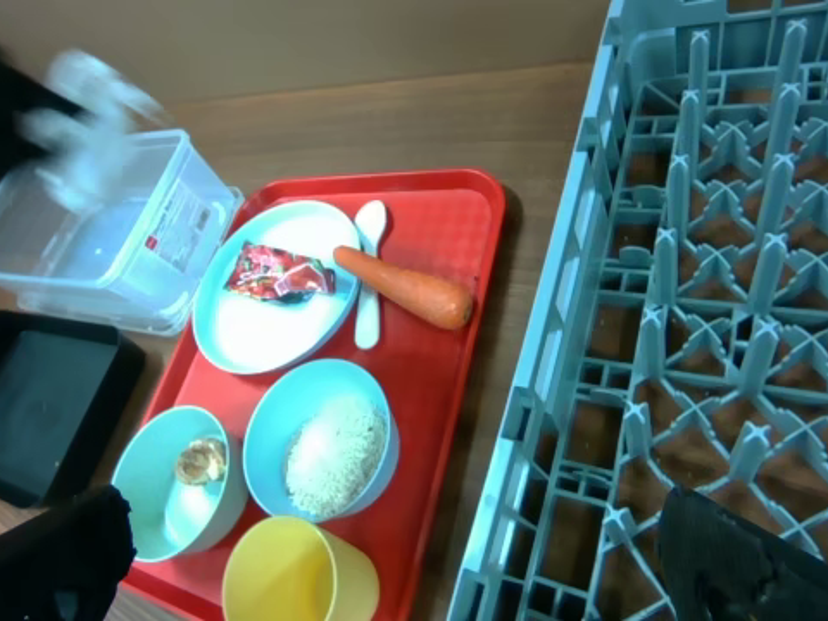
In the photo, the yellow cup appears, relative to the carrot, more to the left.
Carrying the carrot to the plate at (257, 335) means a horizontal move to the left in the frame.
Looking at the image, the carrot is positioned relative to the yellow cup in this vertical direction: up.
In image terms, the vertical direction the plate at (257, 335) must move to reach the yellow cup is down.
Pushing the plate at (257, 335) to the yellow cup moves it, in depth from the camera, closer
